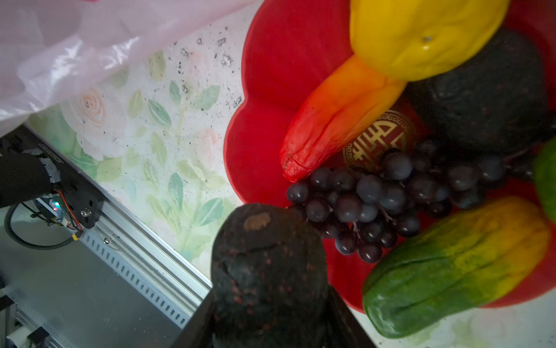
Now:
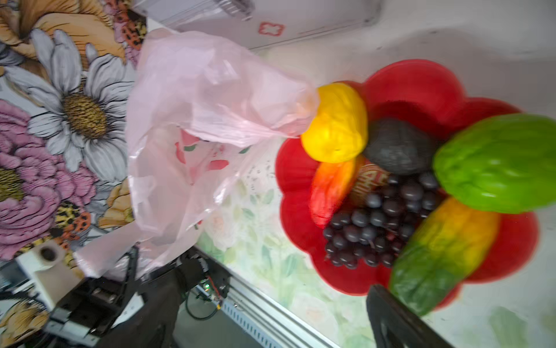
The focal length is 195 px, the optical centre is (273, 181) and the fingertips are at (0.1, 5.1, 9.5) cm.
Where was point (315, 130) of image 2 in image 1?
out of view
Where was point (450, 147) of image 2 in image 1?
out of view
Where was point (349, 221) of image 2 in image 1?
[350, 188]
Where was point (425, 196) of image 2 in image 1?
[472, 189]
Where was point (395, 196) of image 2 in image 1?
[427, 173]
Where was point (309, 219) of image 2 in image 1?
[275, 159]
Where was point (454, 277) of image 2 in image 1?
[468, 307]
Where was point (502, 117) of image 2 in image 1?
out of view
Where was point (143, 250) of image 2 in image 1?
out of view
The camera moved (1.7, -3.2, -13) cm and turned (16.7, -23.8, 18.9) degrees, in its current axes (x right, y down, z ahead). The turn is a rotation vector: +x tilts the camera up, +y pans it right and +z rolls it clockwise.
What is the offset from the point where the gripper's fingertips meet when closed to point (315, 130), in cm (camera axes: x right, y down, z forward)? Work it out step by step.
Match in image 1: out of view, so can't triangulate
Estimated depth ≈ 19.7 cm
Right of the camera ≈ 4.3 cm
Down from the camera ≈ -4.9 cm
Offset = (right, down, depth) - fingertips = (4.3, -4.9, 19.7) - (0.1, 5.1, 9.5) = (4.2, -10.0, 10.2) cm
Between the fingers? no
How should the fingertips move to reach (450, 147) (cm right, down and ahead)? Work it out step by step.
Match in image 1: out of view, so can't triangulate
Estimated depth ≈ 15.5 cm
Right of the camera ≈ 14.2 cm
Down from the camera ≈ -2.6 cm
Offset = (right, down, depth) - fingertips = (14.2, -2.6, 15.5) - (0.1, 5.1, 9.5) = (14.1, -7.7, 6.0) cm
Between the fingers? no
